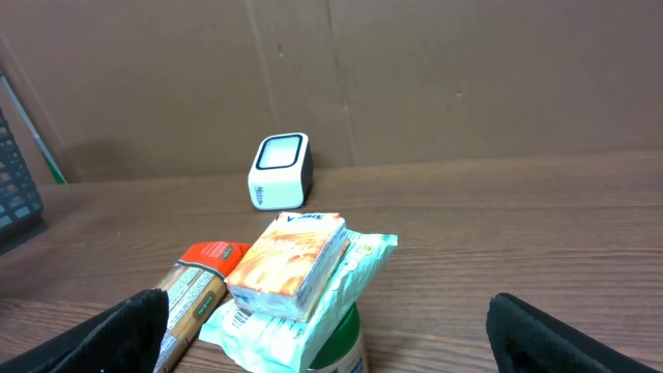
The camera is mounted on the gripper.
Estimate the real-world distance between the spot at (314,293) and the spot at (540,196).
382 mm.
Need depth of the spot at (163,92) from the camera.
699 mm.
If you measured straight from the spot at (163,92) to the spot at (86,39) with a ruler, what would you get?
192 mm.
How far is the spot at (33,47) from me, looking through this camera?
740 mm.
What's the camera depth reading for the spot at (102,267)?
479 mm.
